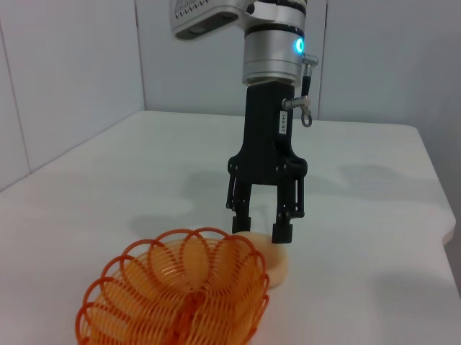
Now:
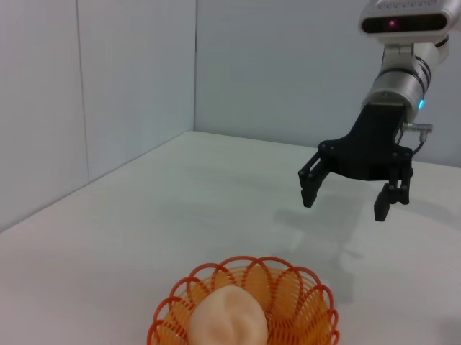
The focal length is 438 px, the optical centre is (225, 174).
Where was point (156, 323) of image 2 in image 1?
[86, 305]
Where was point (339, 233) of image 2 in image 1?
hidden
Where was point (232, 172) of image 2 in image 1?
[181, 148]
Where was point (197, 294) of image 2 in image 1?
[131, 272]
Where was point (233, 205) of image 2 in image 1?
[179, 182]
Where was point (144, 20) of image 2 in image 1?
out of view
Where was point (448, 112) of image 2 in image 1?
[390, 70]
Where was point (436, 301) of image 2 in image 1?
[373, 255]
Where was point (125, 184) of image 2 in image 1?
[69, 170]
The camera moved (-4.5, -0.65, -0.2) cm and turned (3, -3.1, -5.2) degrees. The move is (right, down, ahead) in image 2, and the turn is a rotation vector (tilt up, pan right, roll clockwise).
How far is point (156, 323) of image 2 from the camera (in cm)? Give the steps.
Match in image 1: (86, 305)
Lens distortion: small
Corrected for the turn = (86, 305) rotated by (-3, 3.1, 5.2) degrees = (97, 316)
Parallax in x = 97 − 156 = -59 px
Pixels from centre = 97 − 225 = -128 px
Depth = (focal length × move right − pixels from centre × move ahead) / parallax = (438 × (-4.5) − (-128) × (-0.2)) / (-59) = (-1971 − 25.6) / (-59) = -1996.6 / (-59) = 33.8 cm
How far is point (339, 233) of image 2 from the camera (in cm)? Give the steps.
Match in image 1: hidden, so can't triangulate
Depth ≈ 57.8 cm
